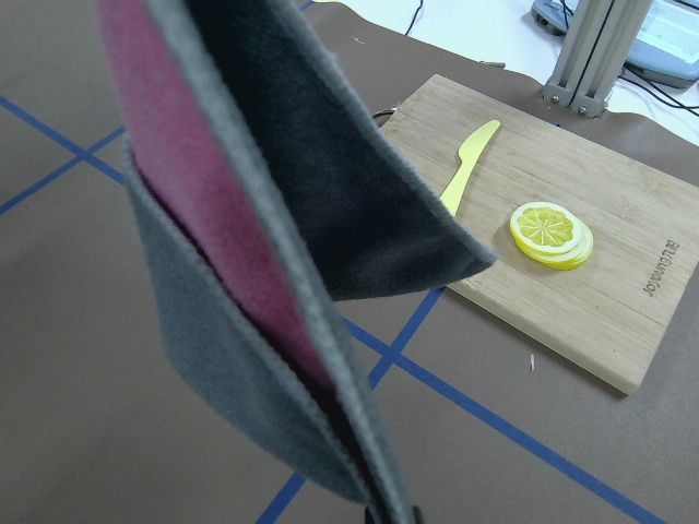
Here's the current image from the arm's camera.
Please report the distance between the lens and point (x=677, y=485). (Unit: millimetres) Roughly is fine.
I'd say 345 millimetres.

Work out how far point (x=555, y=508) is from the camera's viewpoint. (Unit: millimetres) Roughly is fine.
That's 338 millimetres.

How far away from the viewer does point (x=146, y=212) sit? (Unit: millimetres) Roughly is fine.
Close to 109 millimetres.

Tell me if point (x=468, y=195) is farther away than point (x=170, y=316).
Yes

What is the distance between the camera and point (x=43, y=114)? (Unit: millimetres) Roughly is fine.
I'd say 586 millimetres.

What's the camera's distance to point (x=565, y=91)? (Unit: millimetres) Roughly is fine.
Around 564 millimetres.

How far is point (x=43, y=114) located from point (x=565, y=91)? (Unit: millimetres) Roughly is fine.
Around 598 millimetres.

